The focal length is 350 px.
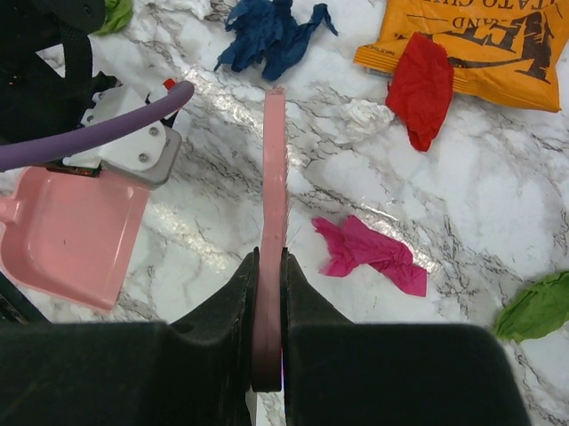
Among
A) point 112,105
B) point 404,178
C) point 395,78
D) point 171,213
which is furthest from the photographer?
point 171,213

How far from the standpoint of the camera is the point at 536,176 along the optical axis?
317 millimetres

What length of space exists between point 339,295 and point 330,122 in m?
0.169

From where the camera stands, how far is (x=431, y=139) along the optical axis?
31.6cm

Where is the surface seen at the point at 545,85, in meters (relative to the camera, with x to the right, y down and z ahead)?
(0.204, -0.102, 0.272)

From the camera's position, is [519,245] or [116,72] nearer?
[519,245]

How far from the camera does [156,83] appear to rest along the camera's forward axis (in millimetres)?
365

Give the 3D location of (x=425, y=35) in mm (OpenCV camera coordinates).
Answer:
(118, -153, 295)

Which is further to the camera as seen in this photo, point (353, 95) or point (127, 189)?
point (127, 189)

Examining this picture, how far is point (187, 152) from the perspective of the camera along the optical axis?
36.0cm

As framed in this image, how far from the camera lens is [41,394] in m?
0.037

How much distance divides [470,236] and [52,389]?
1.143ft

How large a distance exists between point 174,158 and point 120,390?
21.3 cm

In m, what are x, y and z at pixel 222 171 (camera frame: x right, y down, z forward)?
(-0.065, -0.044, 0.355)

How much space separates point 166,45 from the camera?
36.3 cm

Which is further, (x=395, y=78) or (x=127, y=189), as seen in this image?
(x=127, y=189)

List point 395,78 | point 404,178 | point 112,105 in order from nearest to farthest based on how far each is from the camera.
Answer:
1. point 112,105
2. point 395,78
3. point 404,178

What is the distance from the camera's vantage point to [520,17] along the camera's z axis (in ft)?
0.959

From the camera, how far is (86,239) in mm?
372

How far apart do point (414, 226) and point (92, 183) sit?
33.3 centimetres

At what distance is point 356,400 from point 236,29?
36.4 cm

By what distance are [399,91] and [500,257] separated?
0.588 feet

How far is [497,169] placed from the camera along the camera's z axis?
0.322 meters
